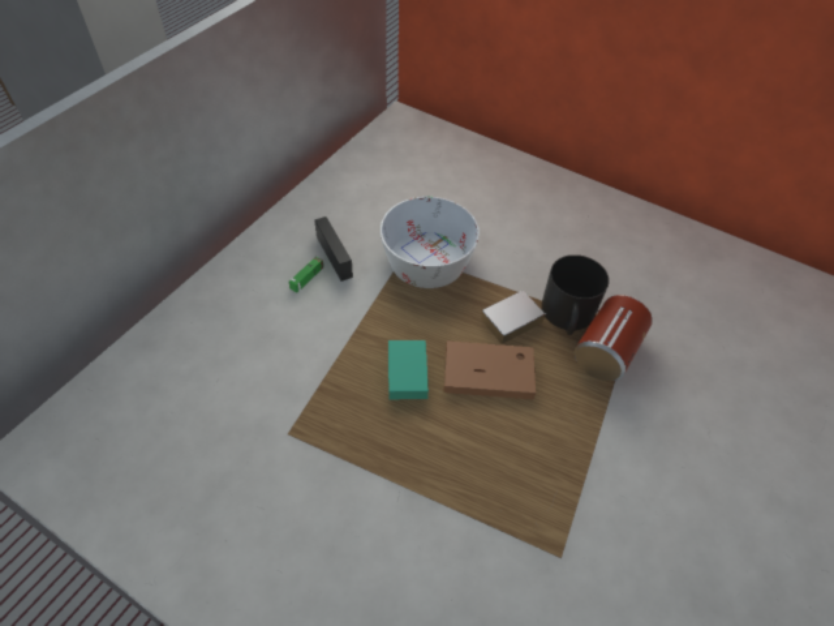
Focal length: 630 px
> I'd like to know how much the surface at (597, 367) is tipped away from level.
90°
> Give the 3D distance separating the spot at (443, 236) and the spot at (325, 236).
0.200 m
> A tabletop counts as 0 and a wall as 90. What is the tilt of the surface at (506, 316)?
0°
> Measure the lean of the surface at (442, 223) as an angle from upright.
15°
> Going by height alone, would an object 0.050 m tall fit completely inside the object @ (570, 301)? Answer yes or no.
Yes
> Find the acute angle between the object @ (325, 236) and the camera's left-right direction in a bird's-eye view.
64°
